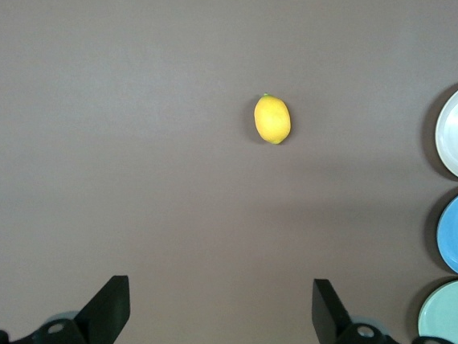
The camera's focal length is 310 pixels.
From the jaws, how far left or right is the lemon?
About 2.5 inches right, I think.
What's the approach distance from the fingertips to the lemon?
Roughly 15.7 inches.
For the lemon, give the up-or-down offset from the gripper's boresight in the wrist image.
The lemon is 5.5 inches up.
